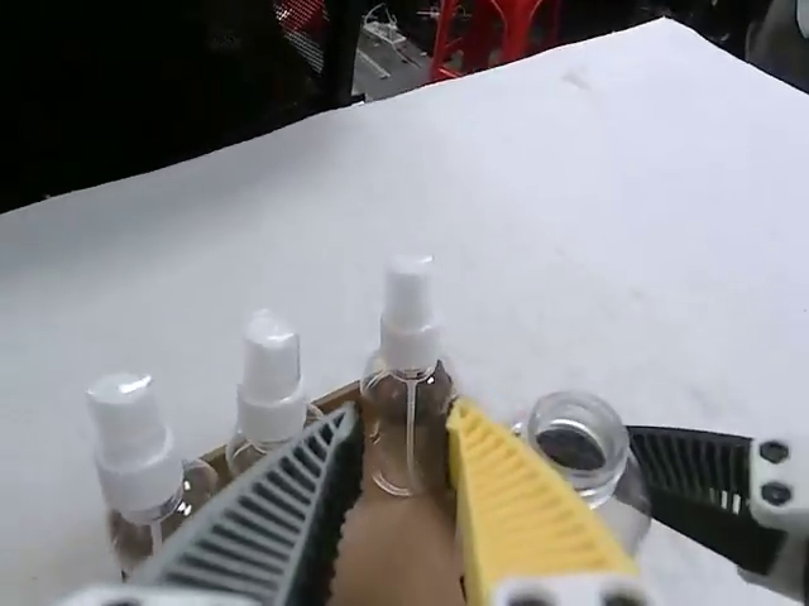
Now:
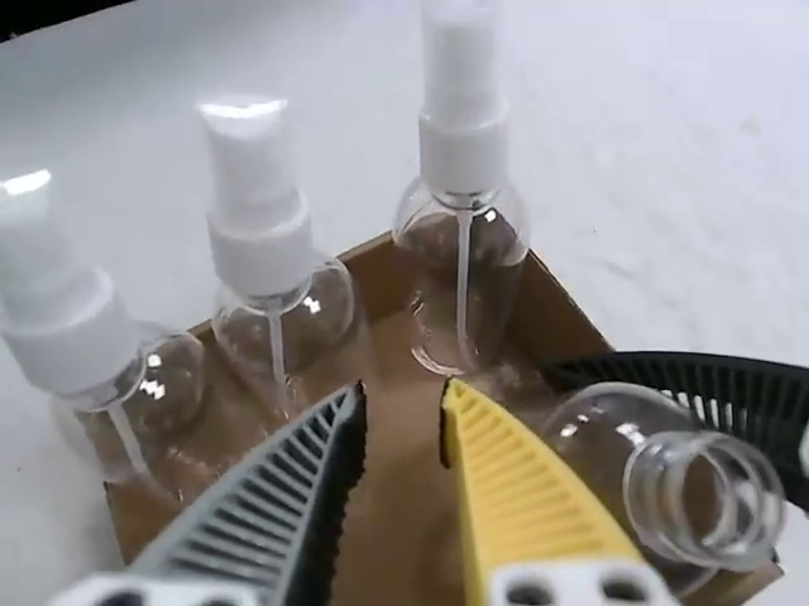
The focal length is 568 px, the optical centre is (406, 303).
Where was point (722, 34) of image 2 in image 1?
[624, 186]
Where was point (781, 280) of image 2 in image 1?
[665, 394]
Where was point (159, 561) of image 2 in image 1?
on the gripper
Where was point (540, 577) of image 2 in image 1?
on the gripper
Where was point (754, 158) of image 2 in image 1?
[646, 291]
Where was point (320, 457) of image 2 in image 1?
on the gripper
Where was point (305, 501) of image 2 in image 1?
on the gripper
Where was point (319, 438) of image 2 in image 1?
on the gripper
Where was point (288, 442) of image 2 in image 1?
on the gripper
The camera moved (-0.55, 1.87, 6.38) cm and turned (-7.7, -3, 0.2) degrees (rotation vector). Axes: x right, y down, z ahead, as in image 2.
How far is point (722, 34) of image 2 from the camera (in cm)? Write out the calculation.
Same point in image 1: (624, 186)
Lens distortion: small
Corrected for the turn = (624, 186) rotated by (7.7, 3, -0.2) degrees = (668, 99)
Parallax in y = 99 - 34 = 65 px
Pixels from centre = 99 - 303 = -204 px
Depth = (focal length * move down - pixels from centre * move ahead) / parallax = (568 * 1.87 - (-204) * 6.38) / 65 = (1062.16 - (-1301.52)) / 65 = 2363.68 / 65 = 36.4 cm
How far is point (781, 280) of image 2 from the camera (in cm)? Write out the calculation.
Same point in image 1: (665, 394)
Lens distortion: small
Corrected for the turn = (665, 394) rotated by (7.7, 3, -0.2) degrees = (699, 317)
Parallax in x = 699 - 781 = -82 px
Pixels from centre = 699 - 406 = 293 px
Depth = (focal length * move right - pixels from centre * move ahead) / parallax = (568 * (-0.55) - 293 * 6.38) / (-82) = (-312.4 - 1869.34) / (-82) = -2181.74 / (-82) = 26.6 cm
